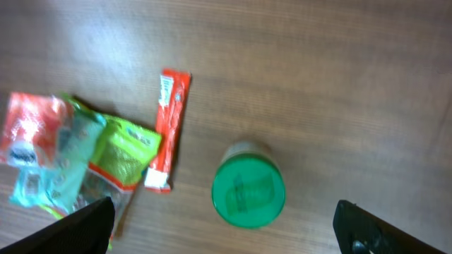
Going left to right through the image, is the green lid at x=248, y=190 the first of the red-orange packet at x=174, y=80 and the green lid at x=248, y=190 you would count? no
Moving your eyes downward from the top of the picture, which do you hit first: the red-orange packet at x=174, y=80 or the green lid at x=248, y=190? the red-orange packet
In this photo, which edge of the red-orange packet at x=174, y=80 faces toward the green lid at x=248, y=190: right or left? right
